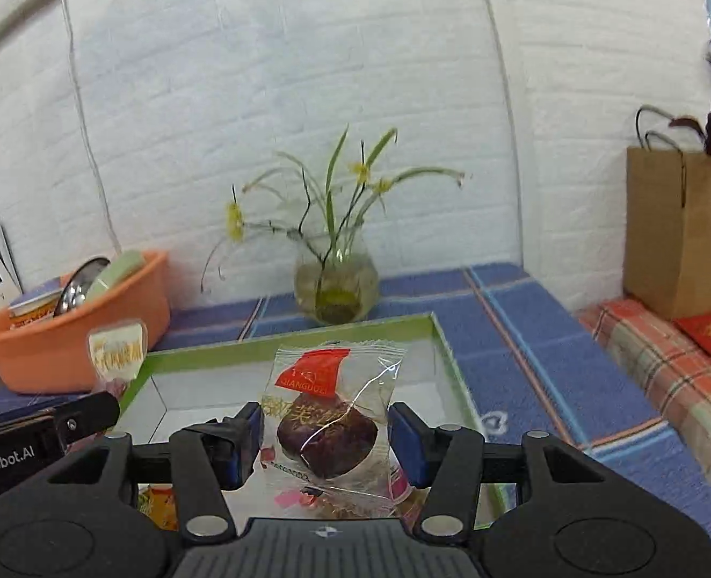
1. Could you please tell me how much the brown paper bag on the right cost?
I'm afraid the photo doesn't show what the bag cost, so I can't tell.
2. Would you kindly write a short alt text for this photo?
A robot gripper works above a blue striped cloth, with a vase of yellow flowers and an orange basin near a white brick wall.
3. Which has the larger distance to the camera, the box located at (444, 349) or the spot at pixel (372, 392)?
the box located at (444, 349)
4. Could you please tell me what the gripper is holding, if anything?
The gripper is holding a clear plastic packet with a red label and a dark brown, rounded item inside.
5. At what distance from the camera does the spot at pixel (464, 16) appear?
0.472 m
6. What distance separates the spot located at (326, 430) from the camera?
0.120 m
